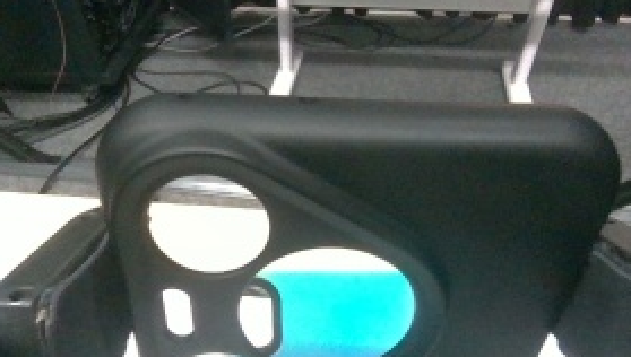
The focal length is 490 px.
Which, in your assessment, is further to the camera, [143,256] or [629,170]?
[629,170]

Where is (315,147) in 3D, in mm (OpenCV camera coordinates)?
(0, -4, 70)

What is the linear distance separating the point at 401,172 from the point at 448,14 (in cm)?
211.4

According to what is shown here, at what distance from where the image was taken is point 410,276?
77mm

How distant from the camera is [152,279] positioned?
78 mm

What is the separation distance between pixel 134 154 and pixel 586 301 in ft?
0.245

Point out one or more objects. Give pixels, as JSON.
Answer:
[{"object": "black phone case", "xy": [351, 294]}]

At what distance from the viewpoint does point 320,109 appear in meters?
0.072

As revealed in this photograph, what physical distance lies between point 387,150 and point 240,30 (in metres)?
1.927

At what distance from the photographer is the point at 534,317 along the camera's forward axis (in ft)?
0.273

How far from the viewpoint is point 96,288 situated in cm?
7.4

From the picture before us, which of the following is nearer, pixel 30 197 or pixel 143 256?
pixel 143 256

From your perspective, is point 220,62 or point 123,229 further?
point 220,62

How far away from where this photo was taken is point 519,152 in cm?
7.1

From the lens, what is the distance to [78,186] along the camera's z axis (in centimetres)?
132.4

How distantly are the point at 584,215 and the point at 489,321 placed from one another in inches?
0.90

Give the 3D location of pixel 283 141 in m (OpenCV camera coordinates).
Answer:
(-0.005, -0.005, 0.070)

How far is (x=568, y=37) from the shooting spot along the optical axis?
1914 millimetres
